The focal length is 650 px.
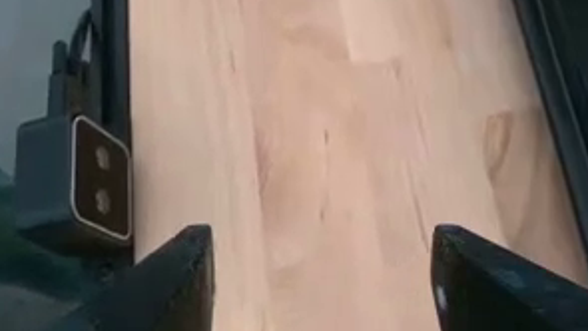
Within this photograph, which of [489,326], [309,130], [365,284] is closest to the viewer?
[489,326]

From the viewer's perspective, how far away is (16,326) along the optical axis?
4.022ft

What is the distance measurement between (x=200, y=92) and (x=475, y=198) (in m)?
0.13

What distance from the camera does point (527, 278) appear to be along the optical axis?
8.4cm

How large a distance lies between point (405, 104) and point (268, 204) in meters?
0.07

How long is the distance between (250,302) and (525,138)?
0.13m

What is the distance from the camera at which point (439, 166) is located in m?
0.27

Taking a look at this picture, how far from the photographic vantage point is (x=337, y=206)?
10.65 inches

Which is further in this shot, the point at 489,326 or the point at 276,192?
the point at 276,192

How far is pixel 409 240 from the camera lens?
0.855 ft

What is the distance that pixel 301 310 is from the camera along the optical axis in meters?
0.26

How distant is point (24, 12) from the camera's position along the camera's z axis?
143.9 centimetres

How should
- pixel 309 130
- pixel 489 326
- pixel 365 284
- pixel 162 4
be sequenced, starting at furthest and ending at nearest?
pixel 162 4
pixel 309 130
pixel 365 284
pixel 489 326

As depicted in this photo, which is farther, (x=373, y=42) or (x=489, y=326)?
(x=373, y=42)

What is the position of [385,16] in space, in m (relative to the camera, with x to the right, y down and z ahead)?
(0.042, -0.068, 0.296)

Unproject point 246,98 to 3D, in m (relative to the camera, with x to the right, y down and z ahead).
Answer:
(-0.022, -0.031, 0.295)

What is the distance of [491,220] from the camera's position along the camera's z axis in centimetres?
25.7

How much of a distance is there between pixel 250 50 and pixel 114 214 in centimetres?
10.0

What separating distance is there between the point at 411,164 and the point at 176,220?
104 millimetres

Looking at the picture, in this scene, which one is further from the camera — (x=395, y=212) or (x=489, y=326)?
(x=395, y=212)

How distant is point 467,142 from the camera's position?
0.27m

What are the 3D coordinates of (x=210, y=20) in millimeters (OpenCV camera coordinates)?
(-41, -71, 313)

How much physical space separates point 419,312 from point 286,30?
140mm
